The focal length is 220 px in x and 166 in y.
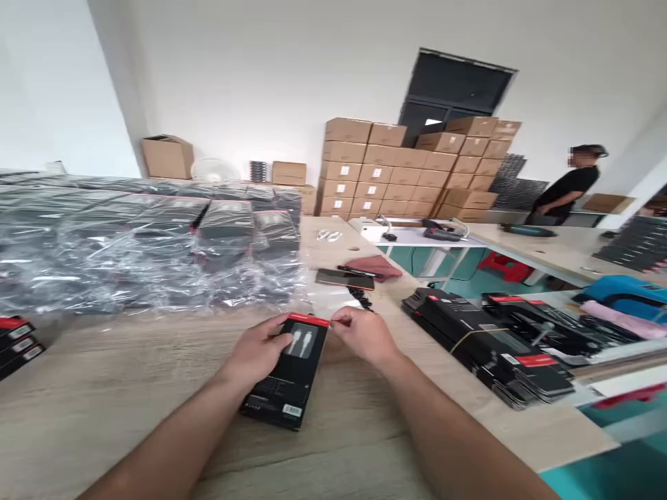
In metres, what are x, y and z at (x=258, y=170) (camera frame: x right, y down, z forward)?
(-0.777, -1.088, 2.213)

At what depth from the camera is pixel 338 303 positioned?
53.2cm

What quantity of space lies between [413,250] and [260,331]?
1.43 m

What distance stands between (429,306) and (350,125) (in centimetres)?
221.2

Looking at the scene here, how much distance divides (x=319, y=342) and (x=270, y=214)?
332mm

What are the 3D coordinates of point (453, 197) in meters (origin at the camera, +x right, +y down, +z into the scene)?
(1.344, -0.790, 2.617)

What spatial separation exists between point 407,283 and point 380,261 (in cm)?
13.6

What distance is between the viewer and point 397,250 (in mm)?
1610

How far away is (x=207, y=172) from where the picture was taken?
1.35 metres

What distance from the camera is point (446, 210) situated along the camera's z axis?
2.61m

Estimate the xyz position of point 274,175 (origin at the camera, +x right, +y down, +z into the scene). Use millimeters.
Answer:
(-615, -1031, 2236)

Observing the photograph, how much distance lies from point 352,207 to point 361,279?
200.7cm

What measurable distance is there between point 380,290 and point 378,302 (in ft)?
0.20

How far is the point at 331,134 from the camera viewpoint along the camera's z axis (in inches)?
81.75

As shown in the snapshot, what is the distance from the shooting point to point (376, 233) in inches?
42.51

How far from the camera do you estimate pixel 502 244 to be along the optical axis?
128.6 cm

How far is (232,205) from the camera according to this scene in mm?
423

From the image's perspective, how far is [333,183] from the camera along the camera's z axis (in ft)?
7.45
